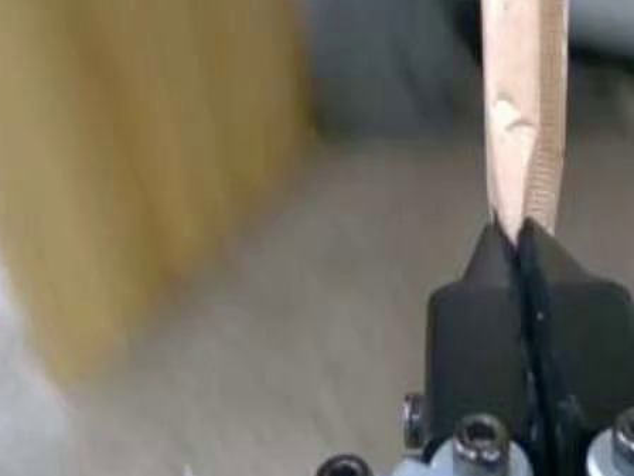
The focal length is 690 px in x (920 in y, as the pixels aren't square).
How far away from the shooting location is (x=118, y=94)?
29.18 inches

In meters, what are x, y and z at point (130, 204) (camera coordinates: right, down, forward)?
(-0.191, -0.026, 0.776)

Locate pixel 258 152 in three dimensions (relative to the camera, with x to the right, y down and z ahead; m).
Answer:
(-0.073, -0.083, 0.932)

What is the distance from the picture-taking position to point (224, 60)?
2.804ft

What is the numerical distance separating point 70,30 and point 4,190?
12.3 cm

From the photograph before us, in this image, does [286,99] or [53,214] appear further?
[286,99]

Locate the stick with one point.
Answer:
(522, 0)

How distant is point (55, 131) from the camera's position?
27.21 inches

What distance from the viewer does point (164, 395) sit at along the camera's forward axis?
66.2 cm

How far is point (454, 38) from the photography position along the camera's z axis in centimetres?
92.2

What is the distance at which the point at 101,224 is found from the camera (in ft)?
2.462

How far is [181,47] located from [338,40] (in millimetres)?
198

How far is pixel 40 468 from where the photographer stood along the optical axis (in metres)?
0.639

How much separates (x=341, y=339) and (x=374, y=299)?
0.049 meters

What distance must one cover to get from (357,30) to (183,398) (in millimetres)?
412

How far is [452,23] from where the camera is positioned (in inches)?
36.67

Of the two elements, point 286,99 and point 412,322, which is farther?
point 286,99
